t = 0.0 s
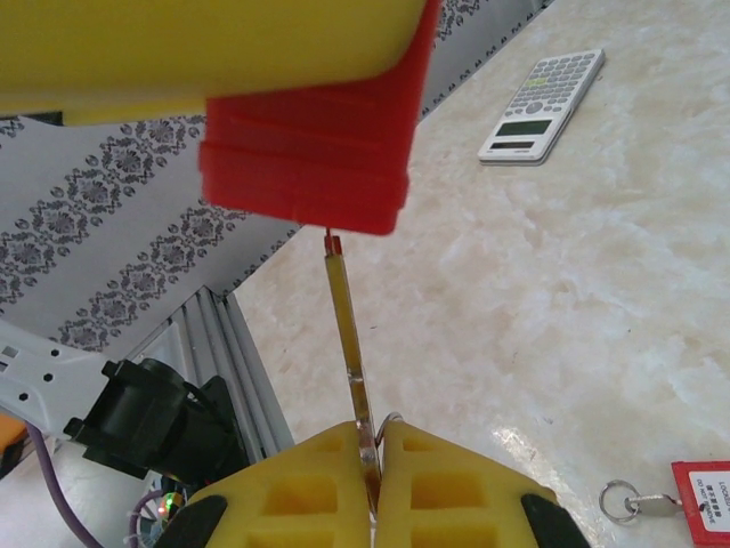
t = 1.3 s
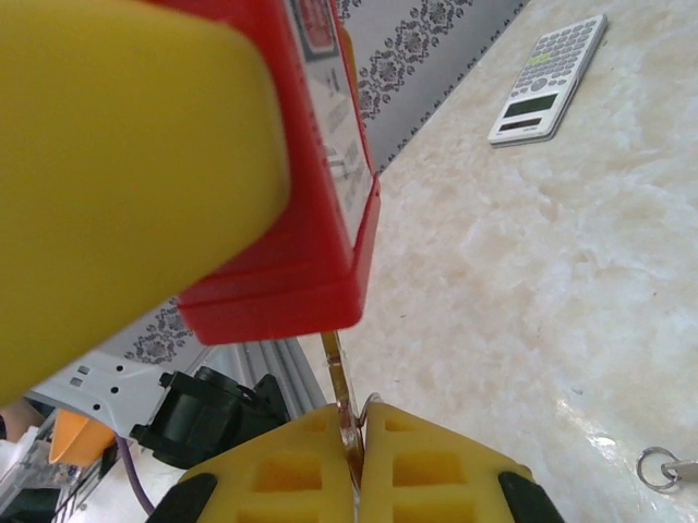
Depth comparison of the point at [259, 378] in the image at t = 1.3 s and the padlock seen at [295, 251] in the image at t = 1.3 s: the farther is the point at [259, 378] in the image at t = 1.3 s.
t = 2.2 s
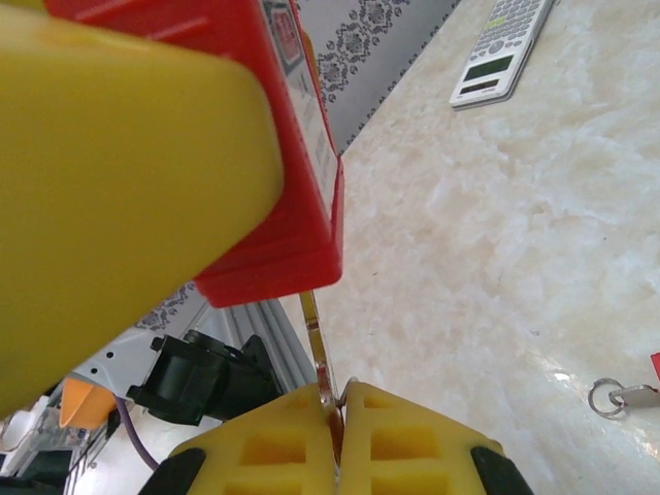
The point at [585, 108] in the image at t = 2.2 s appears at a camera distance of fourteen inches.
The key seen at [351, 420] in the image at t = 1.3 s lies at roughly three inches from the camera.
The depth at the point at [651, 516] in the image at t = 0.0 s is ten inches.
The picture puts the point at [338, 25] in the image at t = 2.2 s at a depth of twenty-six inches.
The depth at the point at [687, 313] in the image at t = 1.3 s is eleven inches.
